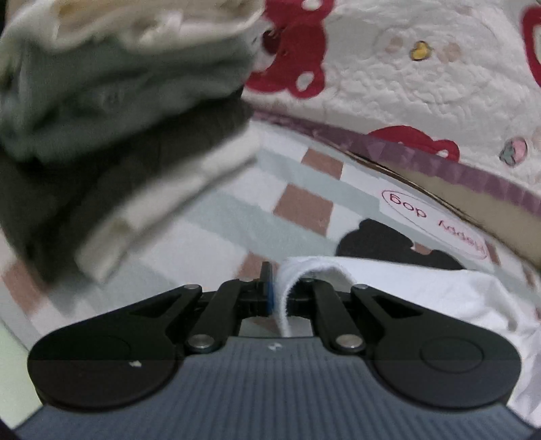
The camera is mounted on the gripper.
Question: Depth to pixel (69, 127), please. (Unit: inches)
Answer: About 4.6 in.

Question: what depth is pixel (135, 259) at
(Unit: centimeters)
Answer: I'd estimate 20.3 cm.

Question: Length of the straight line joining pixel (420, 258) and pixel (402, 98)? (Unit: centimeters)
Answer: The distance is about 28.1 cm.

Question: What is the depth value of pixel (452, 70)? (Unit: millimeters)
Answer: I'd say 310 mm.

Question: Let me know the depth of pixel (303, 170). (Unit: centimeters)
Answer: Pixel (303, 170) sits about 38.2 cm away.

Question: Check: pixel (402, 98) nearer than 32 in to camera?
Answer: Yes.

